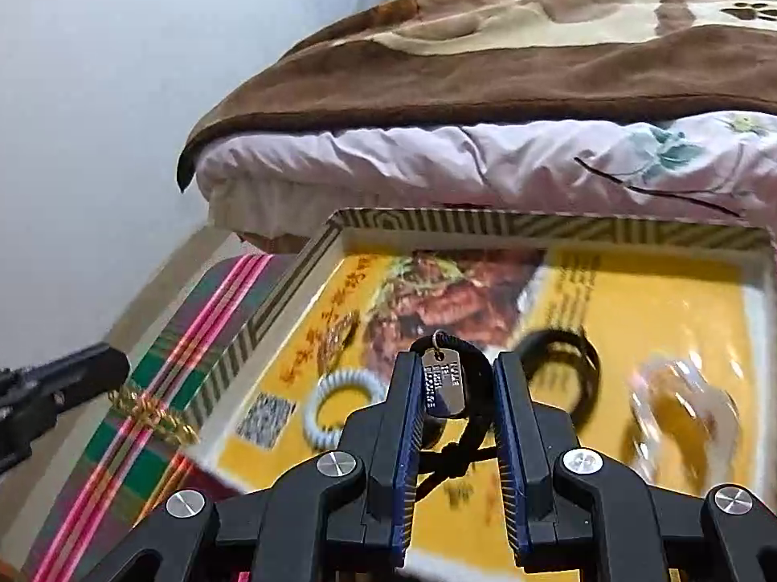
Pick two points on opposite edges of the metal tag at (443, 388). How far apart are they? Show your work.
Actual size ≈ 1.7 cm
Edges: (440, 349), (447, 418)
Size in pixels = sqrt((447 - 440)^2 + (418 - 349)^2) = 69 px
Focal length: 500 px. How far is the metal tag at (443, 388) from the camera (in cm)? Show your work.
Depth = focal length * actual size / size in pixels = 500 * 1.7 / 69 = 12.3 cm
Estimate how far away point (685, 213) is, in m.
0.49
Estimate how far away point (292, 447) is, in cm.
26.8
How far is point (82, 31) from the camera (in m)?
0.99
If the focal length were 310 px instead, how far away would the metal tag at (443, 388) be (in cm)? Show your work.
Depth = focal length * actual size / size in pixels = 310 * 1.7 / 69 = 7.6 cm
